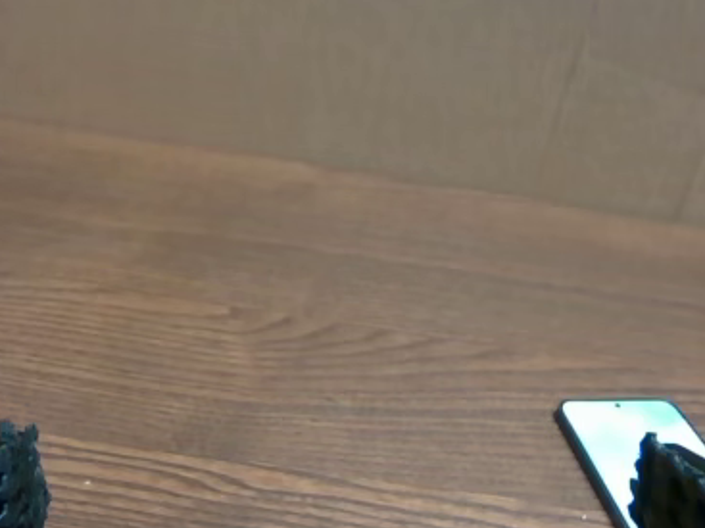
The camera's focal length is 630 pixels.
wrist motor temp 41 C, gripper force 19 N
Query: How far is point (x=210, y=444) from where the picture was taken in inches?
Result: Approx. 12.2 in
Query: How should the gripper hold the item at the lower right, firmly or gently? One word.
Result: gently
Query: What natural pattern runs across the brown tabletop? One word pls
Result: woodgrain
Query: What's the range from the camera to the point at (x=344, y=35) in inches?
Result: Approx. 22.4 in
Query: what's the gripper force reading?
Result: 19 N
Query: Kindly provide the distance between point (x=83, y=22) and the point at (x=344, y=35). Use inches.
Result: Approx. 9.8 in
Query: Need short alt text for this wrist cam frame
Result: Phone on a wooden surface near gripper fingers
